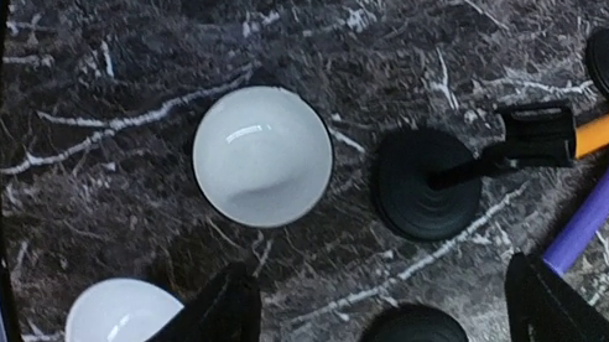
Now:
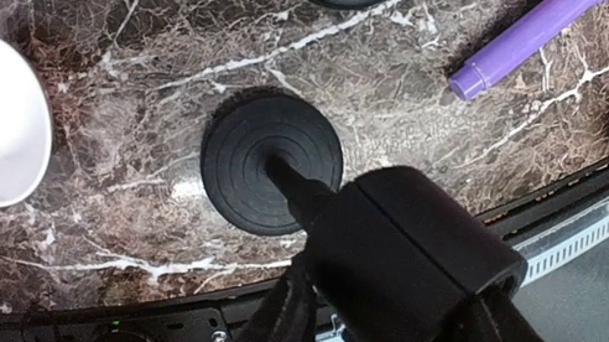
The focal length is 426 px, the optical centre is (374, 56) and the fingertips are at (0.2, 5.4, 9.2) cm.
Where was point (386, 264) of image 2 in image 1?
out of view
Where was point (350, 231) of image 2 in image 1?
out of view
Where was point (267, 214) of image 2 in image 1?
out of view
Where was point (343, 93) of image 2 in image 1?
[445, 306]
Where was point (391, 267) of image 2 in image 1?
out of view
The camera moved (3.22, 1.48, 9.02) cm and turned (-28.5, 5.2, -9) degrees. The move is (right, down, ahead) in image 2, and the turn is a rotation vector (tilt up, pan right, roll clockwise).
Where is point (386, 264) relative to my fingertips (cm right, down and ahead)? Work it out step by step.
Same point in image 1: out of view, so can't triangulate
Estimated depth ≈ 7.8 cm
Right of the camera ≈ 0.2 cm
Down from the camera ≈ 4.2 cm
From the fingertips = (right, down, depth) − fingertips = (0.2, 4.2, 7.8) − (0.2, 5.4, 9.2) = (0.0, -1.2, -1.4) cm
Would the fingertips close on that exact spot? maybe
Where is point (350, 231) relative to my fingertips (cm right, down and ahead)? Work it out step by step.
Same point in image 1: out of view, so can't triangulate
Estimated depth ≈ 8.6 cm
Right of the camera ≈ -0.5 cm
Down from the camera ≈ 3.7 cm
From the fingertips = (right, down, depth) − fingertips = (-0.5, 3.7, 8.6) − (0.2, 5.4, 9.2) = (-0.7, -1.7, -0.6) cm
Would the fingertips close on that exact spot? maybe
